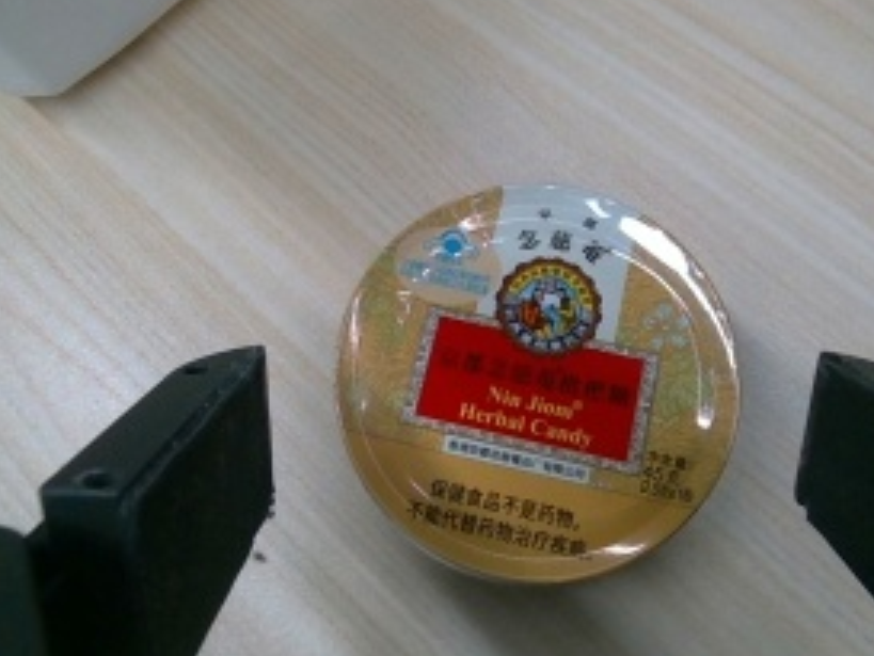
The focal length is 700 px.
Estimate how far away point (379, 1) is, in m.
0.167
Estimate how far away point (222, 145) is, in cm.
15.8
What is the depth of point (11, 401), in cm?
14.4
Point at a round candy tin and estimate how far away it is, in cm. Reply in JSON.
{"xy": [539, 388], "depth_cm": 11.8}
